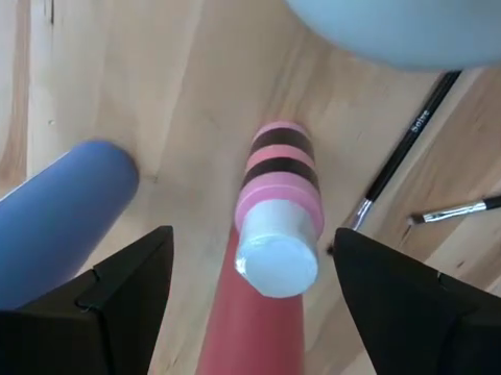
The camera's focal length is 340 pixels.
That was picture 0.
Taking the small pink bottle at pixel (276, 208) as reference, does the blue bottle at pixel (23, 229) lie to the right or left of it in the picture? left
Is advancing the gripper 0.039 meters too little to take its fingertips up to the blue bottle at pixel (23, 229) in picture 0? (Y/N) N
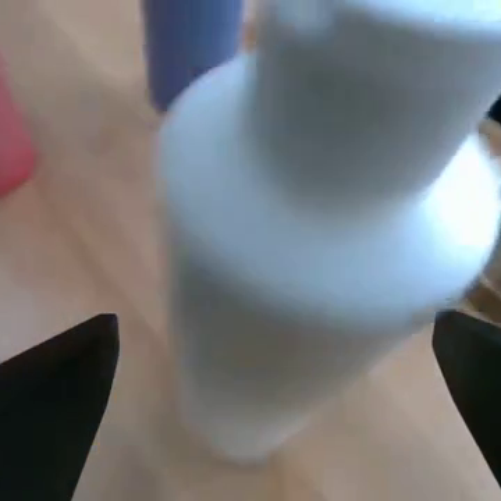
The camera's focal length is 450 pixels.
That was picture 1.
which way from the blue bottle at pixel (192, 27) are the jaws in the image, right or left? right
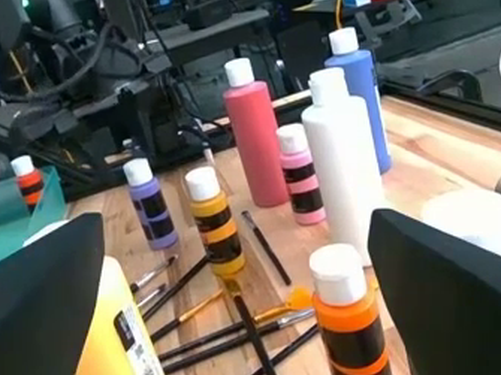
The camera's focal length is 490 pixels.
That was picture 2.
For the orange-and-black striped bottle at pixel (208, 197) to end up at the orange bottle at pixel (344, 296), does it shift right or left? right
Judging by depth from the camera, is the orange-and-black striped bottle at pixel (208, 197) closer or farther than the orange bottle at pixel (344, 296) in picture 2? farther
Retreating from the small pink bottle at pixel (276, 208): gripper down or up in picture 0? down
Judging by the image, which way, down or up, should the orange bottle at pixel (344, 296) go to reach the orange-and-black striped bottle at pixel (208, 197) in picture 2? up
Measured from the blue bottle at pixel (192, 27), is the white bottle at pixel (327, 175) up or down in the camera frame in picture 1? down
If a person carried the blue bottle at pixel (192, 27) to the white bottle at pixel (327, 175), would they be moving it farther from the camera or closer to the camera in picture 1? closer
